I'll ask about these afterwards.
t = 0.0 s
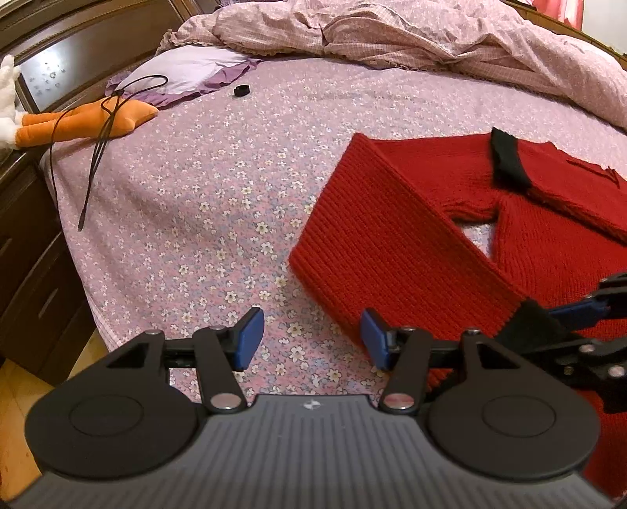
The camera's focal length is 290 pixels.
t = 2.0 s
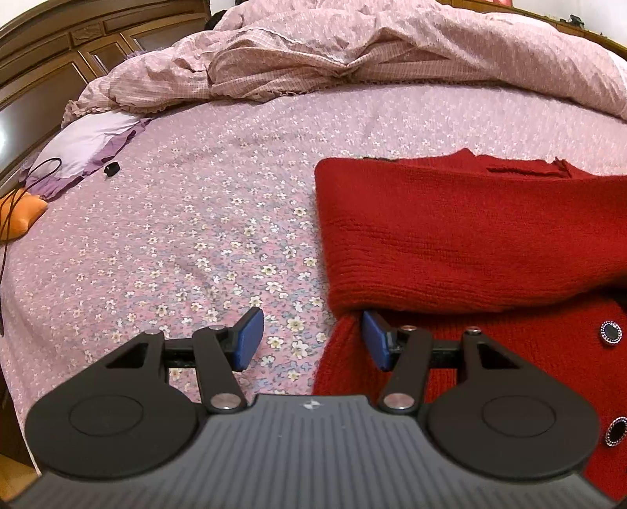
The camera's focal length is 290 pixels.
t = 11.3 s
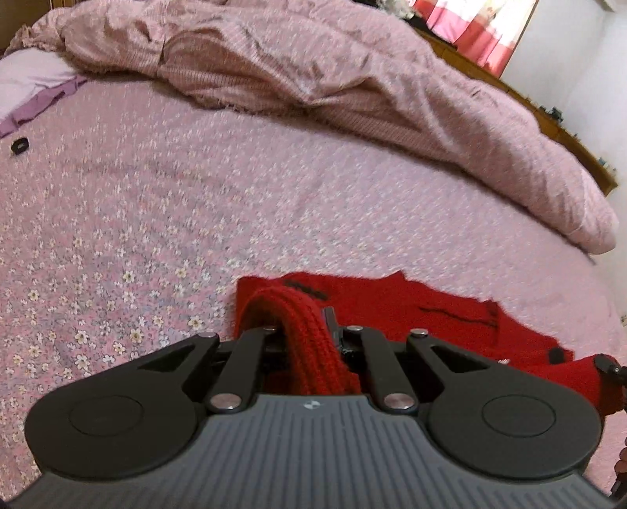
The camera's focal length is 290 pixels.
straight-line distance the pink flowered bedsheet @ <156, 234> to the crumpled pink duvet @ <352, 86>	0.39 metres
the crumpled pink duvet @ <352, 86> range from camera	0.44 metres
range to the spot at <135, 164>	0.30 metres
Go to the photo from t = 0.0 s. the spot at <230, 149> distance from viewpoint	0.34 metres
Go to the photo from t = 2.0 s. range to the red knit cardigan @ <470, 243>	0.15 metres
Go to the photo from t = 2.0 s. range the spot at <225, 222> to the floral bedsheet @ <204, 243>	0.03 metres
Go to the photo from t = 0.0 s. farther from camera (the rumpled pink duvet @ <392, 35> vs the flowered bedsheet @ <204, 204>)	The rumpled pink duvet
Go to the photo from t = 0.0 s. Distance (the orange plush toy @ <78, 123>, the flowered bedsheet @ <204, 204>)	0.40 metres
